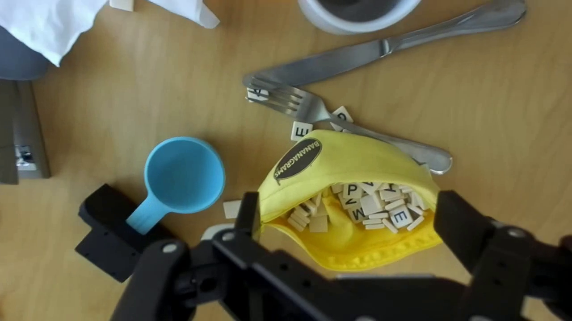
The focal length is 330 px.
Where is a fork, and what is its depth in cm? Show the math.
Location: (291, 100)
Edges: (248, 85), (451, 163)
Size in pixels = √((451 − 248)² + (163 − 85)²) = 217 px
Physical size ≈ 21.0 cm
Depth = focal length × physical size / size in pixels = 330 × 21.0 / 217 = 31.9 cm
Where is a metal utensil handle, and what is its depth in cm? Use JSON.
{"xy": [427, 154], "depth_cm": 31.9}
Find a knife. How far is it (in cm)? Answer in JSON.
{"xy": [499, 14], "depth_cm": 27.7}
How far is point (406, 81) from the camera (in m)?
0.30
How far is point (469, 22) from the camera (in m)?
0.28
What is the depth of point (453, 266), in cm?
36.3
